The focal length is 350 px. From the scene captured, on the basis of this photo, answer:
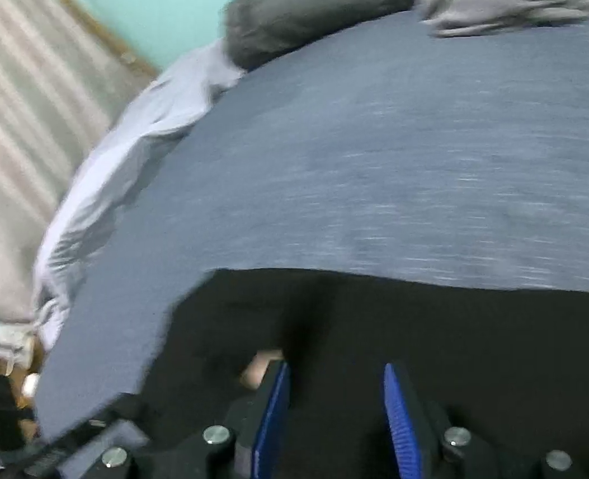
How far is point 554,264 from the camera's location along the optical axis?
0.181m

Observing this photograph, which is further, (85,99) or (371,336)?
(85,99)

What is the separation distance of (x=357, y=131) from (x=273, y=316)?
275mm

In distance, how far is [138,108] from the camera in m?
1.206

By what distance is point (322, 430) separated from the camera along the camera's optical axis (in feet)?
0.603

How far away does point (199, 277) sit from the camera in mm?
411

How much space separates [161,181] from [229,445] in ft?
2.629

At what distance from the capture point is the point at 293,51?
0.908 metres

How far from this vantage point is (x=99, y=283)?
2.054 ft

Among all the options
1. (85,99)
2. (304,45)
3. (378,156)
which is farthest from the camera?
(85,99)

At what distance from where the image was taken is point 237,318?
10.84 inches

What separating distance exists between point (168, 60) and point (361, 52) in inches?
51.50

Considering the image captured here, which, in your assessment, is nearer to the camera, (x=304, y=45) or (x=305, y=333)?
(x=305, y=333)

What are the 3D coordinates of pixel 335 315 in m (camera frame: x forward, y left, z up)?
(0.228, -0.028, -0.052)

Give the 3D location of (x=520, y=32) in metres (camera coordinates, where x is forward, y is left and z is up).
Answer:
(0.383, -0.333, 0.344)

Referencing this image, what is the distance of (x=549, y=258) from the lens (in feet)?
0.609

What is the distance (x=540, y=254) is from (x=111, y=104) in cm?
185.2

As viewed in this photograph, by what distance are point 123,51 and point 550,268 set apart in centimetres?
198.5

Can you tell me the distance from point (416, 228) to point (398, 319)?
95 millimetres

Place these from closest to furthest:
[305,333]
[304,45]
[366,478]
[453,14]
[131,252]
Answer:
[366,478], [305,333], [453,14], [131,252], [304,45]

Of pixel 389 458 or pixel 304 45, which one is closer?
pixel 389 458

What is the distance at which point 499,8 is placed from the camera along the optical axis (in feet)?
1.250

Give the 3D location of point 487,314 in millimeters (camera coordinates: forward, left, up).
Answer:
(172, -111, -41)
